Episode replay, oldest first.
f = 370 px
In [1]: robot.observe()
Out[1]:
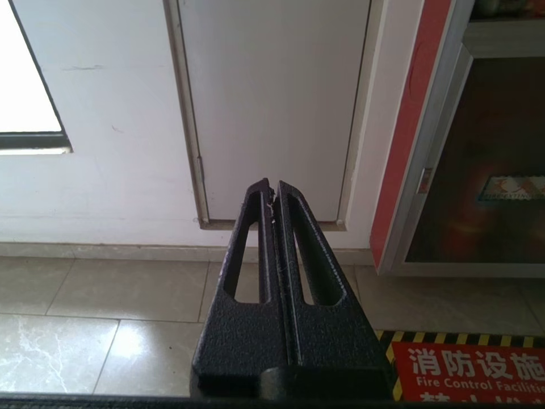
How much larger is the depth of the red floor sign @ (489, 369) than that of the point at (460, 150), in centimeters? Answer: 21.5 centimetres
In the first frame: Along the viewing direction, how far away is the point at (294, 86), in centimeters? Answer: 112.2 centimetres
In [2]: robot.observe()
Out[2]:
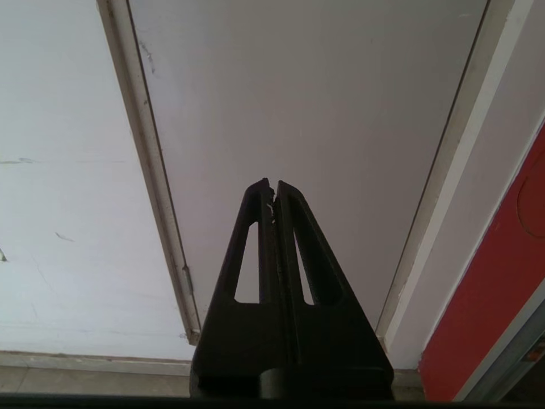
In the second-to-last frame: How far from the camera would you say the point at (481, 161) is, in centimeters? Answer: 103.4 centimetres
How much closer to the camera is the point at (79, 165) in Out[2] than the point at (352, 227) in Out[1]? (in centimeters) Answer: 77.6 centimetres
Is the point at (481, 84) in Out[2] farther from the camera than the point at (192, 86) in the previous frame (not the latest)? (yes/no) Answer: no
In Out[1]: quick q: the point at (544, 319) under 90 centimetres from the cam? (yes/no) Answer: no
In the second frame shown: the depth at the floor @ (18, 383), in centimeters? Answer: 113.7 centimetres
